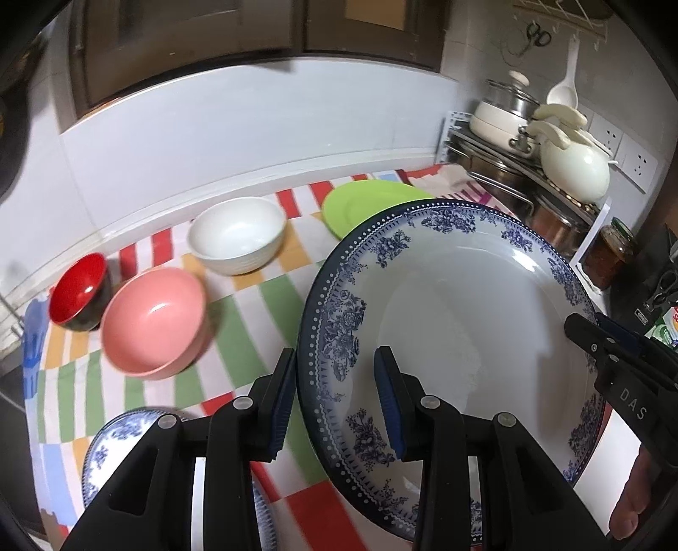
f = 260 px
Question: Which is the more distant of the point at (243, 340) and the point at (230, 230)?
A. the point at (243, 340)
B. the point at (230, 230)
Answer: B. the point at (230, 230)

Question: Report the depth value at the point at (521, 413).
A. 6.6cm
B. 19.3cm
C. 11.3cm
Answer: C. 11.3cm

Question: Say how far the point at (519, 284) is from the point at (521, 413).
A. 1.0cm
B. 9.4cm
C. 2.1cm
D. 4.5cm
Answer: B. 9.4cm

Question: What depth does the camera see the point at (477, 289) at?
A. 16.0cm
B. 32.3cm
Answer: A. 16.0cm

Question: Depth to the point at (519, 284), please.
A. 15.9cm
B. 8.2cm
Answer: A. 15.9cm

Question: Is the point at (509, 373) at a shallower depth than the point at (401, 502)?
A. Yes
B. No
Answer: B. No

